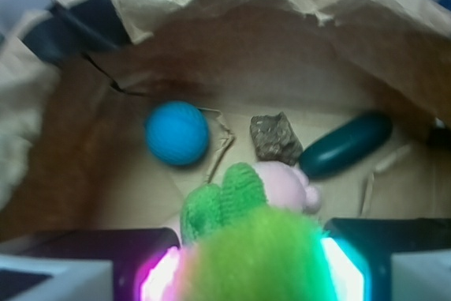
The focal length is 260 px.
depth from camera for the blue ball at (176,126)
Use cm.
16.2
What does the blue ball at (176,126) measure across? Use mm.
41
